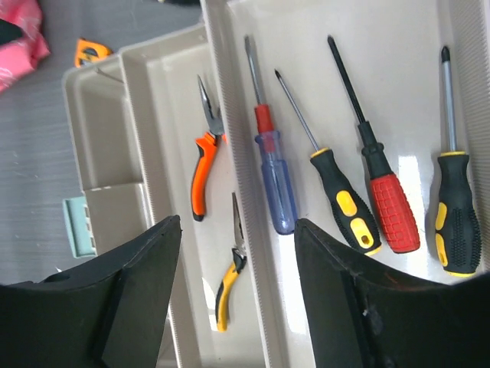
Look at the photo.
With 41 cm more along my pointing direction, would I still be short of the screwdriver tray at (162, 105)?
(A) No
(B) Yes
A
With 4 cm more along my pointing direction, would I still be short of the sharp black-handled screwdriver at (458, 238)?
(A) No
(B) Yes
A
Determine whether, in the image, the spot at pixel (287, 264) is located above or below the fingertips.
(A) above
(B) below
B
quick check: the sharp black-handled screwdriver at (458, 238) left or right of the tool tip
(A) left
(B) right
B
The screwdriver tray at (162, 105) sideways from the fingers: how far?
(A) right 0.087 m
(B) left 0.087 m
B
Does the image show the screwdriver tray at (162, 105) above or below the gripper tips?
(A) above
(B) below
A
